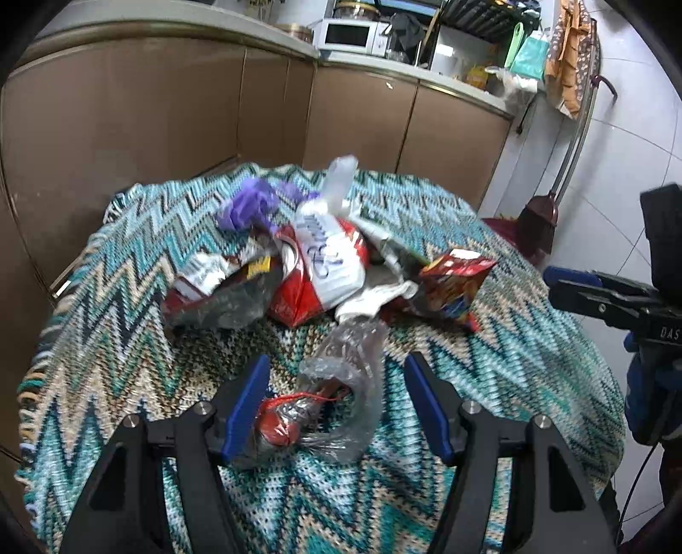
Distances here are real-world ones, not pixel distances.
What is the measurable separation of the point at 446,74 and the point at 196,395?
5.840 feet

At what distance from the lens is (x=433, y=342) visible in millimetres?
195

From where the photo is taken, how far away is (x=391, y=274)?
0.20 m

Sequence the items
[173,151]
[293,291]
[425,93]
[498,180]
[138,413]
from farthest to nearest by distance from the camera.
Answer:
1. [498,180]
2. [425,93]
3. [173,151]
4. [293,291]
5. [138,413]

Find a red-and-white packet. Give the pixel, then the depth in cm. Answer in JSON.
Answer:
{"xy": [324, 273], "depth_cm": 19.2}

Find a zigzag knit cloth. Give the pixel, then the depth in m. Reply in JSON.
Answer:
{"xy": [524, 367], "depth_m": 0.187}

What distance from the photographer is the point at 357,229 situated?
0.683ft

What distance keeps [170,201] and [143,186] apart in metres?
0.10

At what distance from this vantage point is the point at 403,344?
0.622ft

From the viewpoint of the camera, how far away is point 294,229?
222 mm

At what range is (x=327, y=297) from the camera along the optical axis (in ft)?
0.61

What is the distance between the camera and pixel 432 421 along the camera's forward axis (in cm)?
7.7

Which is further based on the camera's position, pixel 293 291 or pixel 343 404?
pixel 293 291

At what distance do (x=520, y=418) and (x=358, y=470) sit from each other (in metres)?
0.14

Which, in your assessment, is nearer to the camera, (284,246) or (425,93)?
(284,246)

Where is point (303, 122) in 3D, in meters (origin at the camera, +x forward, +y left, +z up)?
(0.980, 0.150, 0.722)

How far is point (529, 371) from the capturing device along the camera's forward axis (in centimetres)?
18.3

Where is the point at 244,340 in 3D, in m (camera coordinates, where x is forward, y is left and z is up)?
(0.168, 0.063, -0.037)

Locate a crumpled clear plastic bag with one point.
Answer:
(345, 375)

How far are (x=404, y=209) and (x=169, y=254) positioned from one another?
313 mm

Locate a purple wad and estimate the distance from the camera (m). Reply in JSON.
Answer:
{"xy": [252, 209], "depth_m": 0.236}
